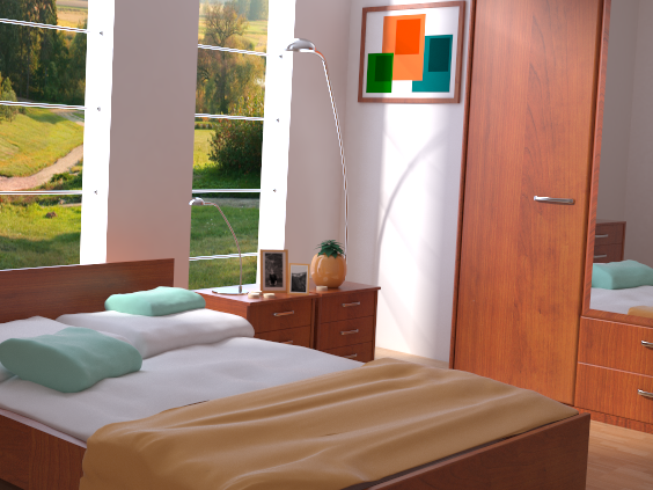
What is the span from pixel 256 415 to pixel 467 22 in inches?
117

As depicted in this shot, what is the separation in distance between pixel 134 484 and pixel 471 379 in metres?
1.34

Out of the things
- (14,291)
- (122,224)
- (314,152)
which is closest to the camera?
(14,291)

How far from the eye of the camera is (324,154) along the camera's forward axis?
5646mm

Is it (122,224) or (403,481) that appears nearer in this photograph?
(403,481)

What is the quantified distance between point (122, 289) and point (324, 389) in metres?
1.41

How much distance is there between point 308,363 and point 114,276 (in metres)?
1.02

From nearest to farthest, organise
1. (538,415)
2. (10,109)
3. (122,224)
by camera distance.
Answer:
(538,415) < (122,224) < (10,109)

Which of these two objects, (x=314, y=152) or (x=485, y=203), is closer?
(x=485, y=203)

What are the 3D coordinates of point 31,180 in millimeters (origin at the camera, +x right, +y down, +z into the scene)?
(-1900, -417, 6492)

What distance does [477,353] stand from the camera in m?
4.74

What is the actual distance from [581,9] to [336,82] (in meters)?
1.66

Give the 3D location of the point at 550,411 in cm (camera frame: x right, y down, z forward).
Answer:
(68, 51, 324)

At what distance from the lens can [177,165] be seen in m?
4.82

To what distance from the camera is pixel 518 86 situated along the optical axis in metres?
4.55

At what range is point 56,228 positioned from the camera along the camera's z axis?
261 inches

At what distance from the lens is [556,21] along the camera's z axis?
4.42m

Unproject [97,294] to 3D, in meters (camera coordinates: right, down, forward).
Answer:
(-0.95, 0.21, 4.22)

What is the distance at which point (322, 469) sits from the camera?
8.07 ft

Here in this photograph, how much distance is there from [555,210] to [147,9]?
2.00m

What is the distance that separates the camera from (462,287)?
15.7 ft

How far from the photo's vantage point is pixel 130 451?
8.37ft

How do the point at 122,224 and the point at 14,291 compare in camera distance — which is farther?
the point at 122,224
